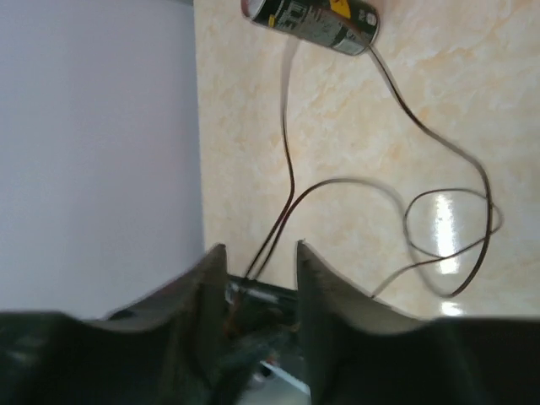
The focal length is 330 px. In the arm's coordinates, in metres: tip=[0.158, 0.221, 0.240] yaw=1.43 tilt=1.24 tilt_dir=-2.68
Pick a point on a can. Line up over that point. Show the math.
Can: at (302, 18)
Where the gripper would land: (501, 234)
Error right in the picture ≈ -0.120 m
Error up in the picture ≈ 0.204 m
Picture right, in the arm's axes = (cos(yaw), sin(yaw)) = (cos(1.43), sin(1.43)) = (0.140, 0.990)
Picture up, in the arm's axes = (-sin(yaw), cos(yaw)) = (-0.990, 0.140)
Move = error right × picture right + error up × picture up = -0.120 × (0.140, 0.990) + 0.204 × (-0.990, 0.140) = (-0.219, -0.090) m
Goal = tip + move = (0.158, 0.221) + (-0.219, -0.090) = (-0.061, 0.131) m
Length of the move = √((-0.219)² + (-0.090)²) = 0.237 m
Lined up before moving (within 0.02 m)? 0.237 ≥ 0.02, so no
